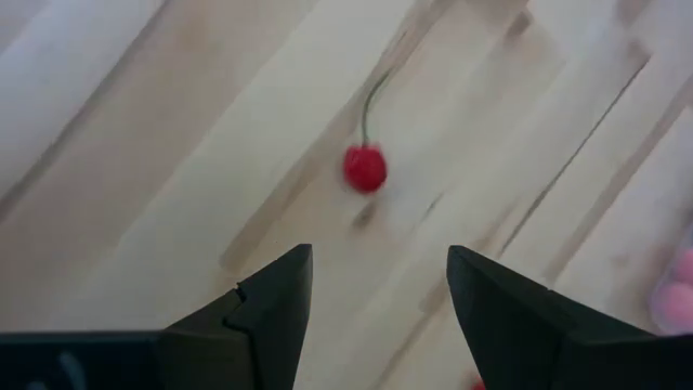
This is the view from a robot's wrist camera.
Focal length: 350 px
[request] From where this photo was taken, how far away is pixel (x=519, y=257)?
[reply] 22.4 cm
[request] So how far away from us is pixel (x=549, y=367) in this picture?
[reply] 6.1 cm
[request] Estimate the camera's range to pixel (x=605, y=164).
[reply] 23.3 cm
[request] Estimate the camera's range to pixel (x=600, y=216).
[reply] 23.5 cm
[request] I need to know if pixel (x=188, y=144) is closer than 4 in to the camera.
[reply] no
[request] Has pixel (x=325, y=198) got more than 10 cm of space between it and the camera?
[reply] yes
